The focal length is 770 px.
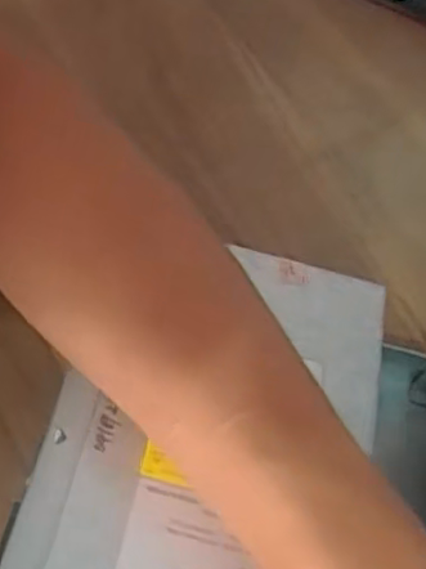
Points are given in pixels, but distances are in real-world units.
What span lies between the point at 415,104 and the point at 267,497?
1.210ft

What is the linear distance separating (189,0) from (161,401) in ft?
1.327

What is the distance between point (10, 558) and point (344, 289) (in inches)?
6.29

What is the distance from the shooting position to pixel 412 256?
442mm

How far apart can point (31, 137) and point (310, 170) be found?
227 mm

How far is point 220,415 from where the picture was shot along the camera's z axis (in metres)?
0.217

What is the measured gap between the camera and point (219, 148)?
0.480 m

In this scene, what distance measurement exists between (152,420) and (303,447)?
0.050 metres

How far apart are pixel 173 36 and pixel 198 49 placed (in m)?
0.023

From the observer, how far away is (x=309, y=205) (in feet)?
1.497

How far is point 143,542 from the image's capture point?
0.811 feet

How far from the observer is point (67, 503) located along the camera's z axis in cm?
24.9

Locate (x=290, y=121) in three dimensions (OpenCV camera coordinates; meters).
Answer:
(0.048, -0.104, 0.495)

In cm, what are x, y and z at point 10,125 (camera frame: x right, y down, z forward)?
(-7.6, -6.0, 28.1)

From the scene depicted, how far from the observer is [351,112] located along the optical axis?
50.8cm

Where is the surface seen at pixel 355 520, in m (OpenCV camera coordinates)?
(0.035, 0.058, 0.201)

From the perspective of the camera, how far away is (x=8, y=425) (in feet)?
1.143

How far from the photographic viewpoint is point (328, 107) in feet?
1.663
